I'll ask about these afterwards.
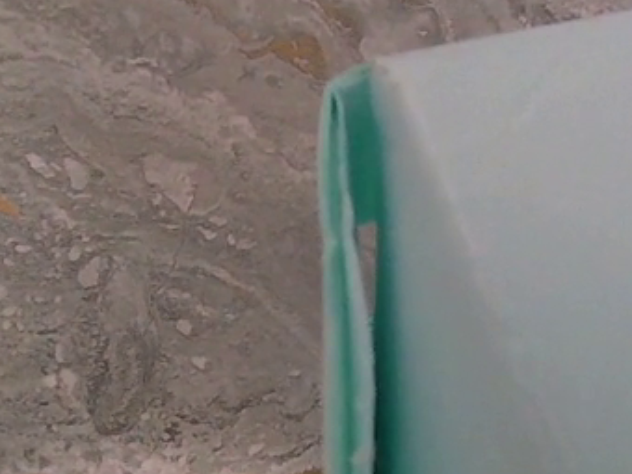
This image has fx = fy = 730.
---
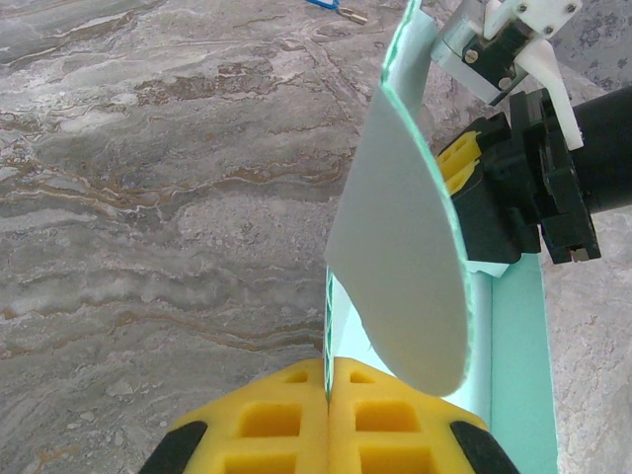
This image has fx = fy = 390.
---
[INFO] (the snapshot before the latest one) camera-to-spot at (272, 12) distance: 14 centimeters
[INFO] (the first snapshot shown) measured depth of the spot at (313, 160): 14 centimeters
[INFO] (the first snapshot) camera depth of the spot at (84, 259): 13 centimeters
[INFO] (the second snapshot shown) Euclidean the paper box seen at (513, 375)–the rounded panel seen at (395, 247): 20 centimeters
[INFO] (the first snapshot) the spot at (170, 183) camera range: 13 centimeters
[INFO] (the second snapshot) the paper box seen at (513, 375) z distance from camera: 22 centimeters
